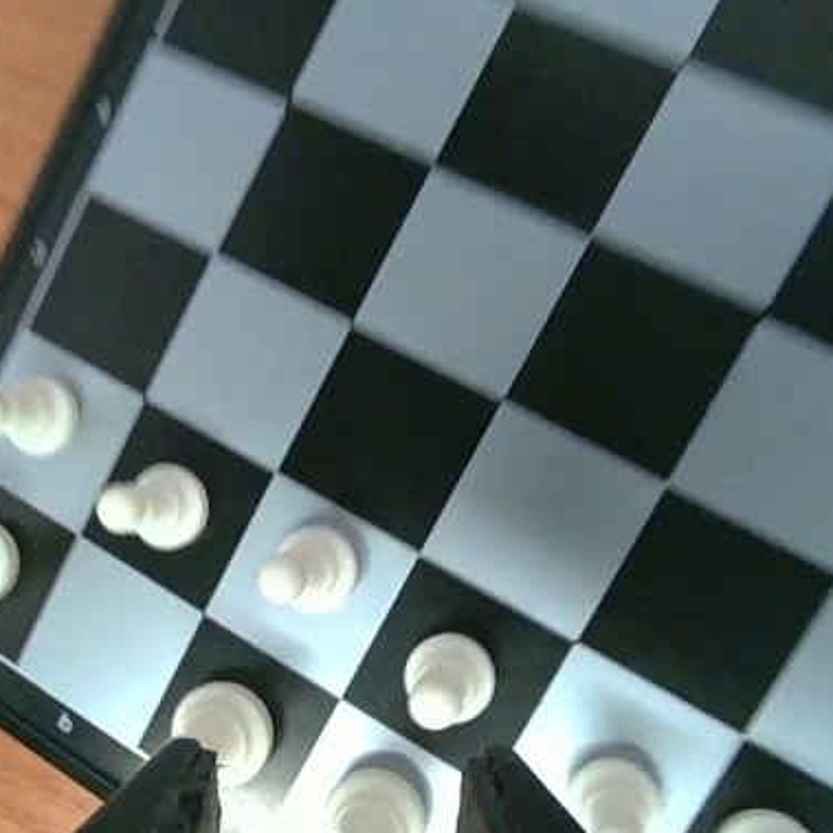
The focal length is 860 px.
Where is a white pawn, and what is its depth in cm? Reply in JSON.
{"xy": [163, 506], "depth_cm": 16.0}
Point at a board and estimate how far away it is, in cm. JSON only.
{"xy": [603, 286], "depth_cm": 15.0}
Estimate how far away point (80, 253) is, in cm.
17.6
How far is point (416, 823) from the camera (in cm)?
15.8
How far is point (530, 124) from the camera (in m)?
0.15
